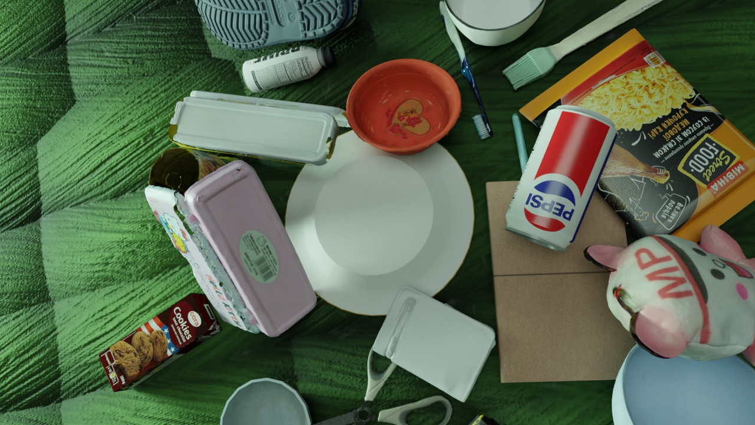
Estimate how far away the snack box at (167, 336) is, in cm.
65.8
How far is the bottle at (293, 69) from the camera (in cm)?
68.6
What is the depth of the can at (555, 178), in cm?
53.7
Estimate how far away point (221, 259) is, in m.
0.55
